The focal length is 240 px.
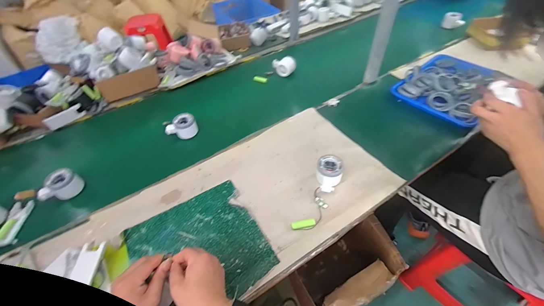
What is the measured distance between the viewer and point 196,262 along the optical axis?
0.334 m

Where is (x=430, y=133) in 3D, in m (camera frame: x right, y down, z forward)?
(0.445, -0.055, 0.688)

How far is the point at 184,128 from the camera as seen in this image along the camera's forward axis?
718 millimetres

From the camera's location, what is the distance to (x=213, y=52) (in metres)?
1.032

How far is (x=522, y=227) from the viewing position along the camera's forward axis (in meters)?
0.587

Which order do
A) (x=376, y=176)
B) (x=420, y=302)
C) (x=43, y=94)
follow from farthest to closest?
(x=420, y=302) > (x=43, y=94) > (x=376, y=176)

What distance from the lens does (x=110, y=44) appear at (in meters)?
0.847

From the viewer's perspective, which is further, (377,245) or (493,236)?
(377,245)

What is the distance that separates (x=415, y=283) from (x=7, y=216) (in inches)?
53.21

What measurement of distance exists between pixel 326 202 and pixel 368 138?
28.4 cm

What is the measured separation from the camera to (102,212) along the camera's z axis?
1.861ft

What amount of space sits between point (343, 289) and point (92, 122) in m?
1.067

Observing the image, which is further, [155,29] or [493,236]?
[155,29]

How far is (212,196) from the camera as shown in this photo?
57.6 centimetres

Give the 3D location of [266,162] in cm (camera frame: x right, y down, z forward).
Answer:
(-1.3, 2.5, 64.3)

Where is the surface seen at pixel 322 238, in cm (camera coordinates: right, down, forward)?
(10.0, 17.2, 49.0)

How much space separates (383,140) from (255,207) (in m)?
0.424

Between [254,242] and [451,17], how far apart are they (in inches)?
52.25

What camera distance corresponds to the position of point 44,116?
822 millimetres

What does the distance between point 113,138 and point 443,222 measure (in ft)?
3.764

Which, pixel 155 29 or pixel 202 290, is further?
pixel 155 29

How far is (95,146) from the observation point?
925 mm

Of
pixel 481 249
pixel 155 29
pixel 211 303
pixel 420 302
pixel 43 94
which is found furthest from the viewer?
pixel 155 29
